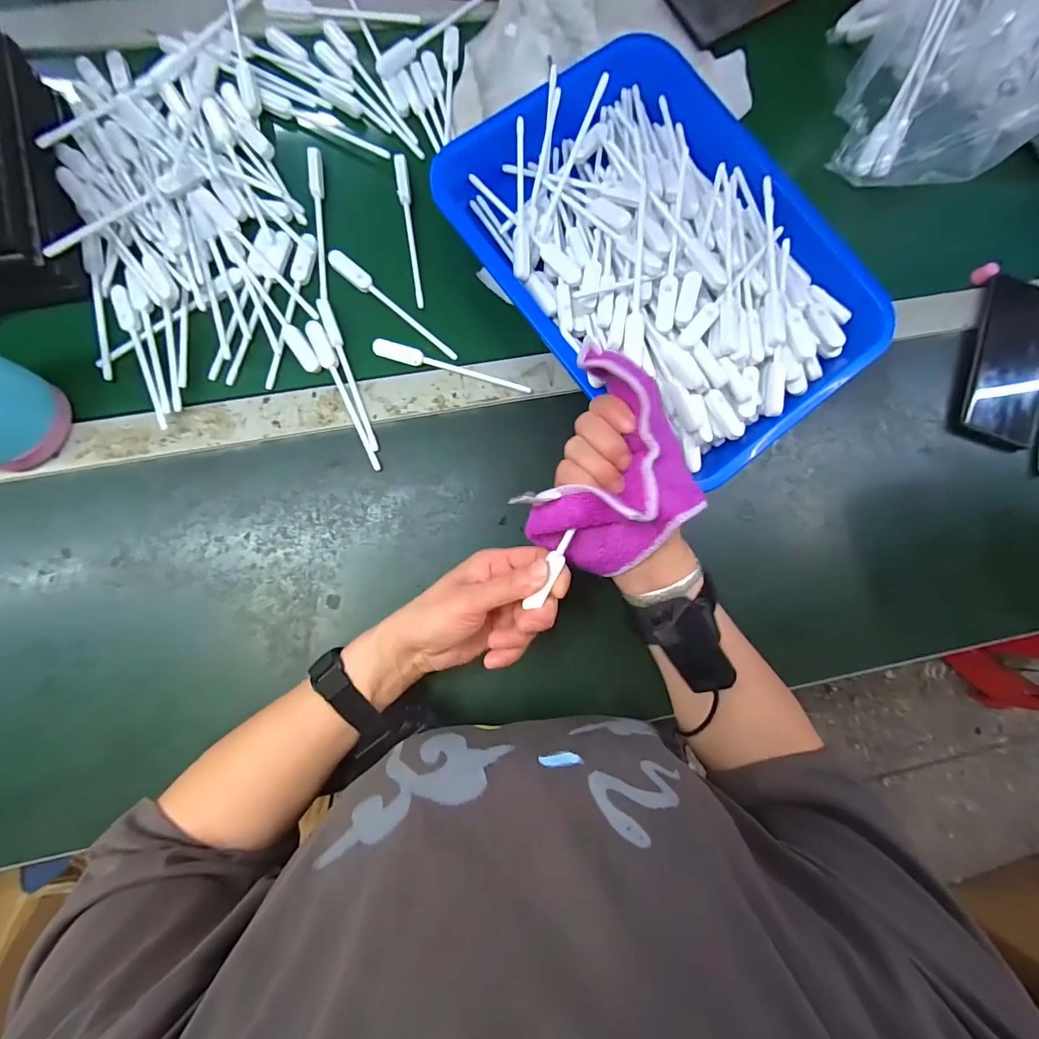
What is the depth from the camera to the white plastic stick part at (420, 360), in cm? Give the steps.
Edge pixels: (372, 345), (532, 391)
Actual span across the line of sight ≈ 15.0 cm
Apparent span = √((532 - 372)² + (391 - 345)²) = 166 px
Focal length ≈ 440 px
Distance = focal length × actual span / apparent span = 440 × 15.0 / 166 = 39.8 cm
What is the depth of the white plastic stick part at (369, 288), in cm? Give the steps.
Edge pixels: (328, 252), (457, 360)
Actual span across the line of sight ≈ 15.3 cm
Apparent span = √((457 - 328)² + (360 - 252)²) = 168 px
Distance = focal length × actual span / apparent span = 440 × 15.3 / 168 = 40.1 cm
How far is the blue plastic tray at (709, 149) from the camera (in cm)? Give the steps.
Edge pixels: (528, 94), (801, 421)
Actual span across the line of sight ≈ 37.7 cm
Apparent span = √((801 - 528)² + (421 - 94)²) = 426 px
Distance = focal length × actual span / apparent span = 440 × 37.7 / 426 = 38.9 cm
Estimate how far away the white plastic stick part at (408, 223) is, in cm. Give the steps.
Edge pixels: (399, 153), (418, 308)
Actual span across the line of sight ≈ 14.5 cm
Apparent span = √((418 - 399)² + (308 - 153)²) = 156 px
Distance = focal length × actual span / apparent span = 440 × 14.5 / 156 = 40.9 cm
